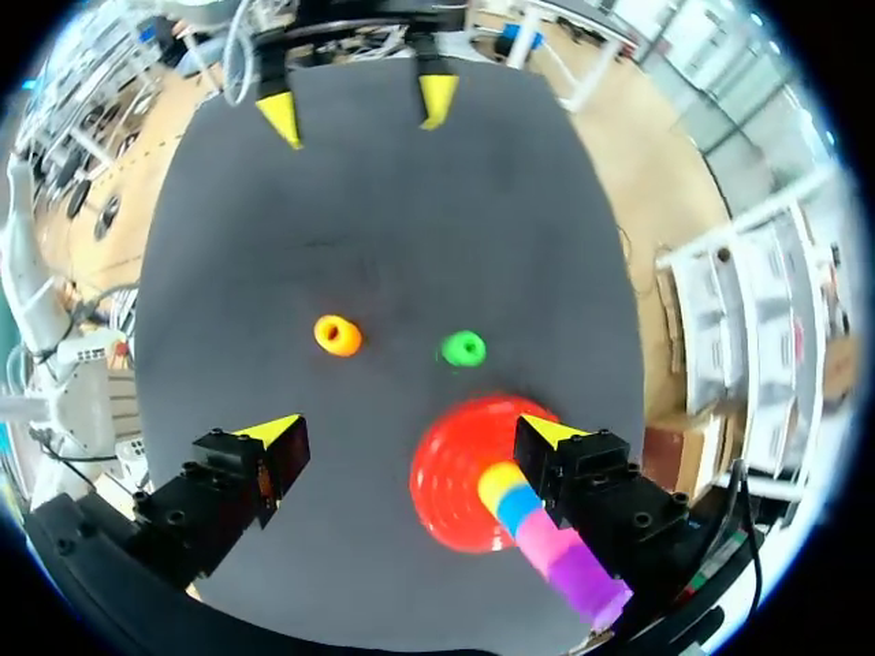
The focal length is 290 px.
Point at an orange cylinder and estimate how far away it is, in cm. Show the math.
Position in the image: (338, 335)
Opposite edges: (329, 351), (345, 319)
Apparent size = sqrt((345 - 329)^2 + (351 - 319)^2) = 36 px
Real size: about 2.8 cm
Distance = focal length * real size / apparent size = 290 * 2.8 / 36 = 22.6 cm
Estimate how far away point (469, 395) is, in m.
0.268
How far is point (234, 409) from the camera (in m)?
0.252
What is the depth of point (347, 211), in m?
0.288
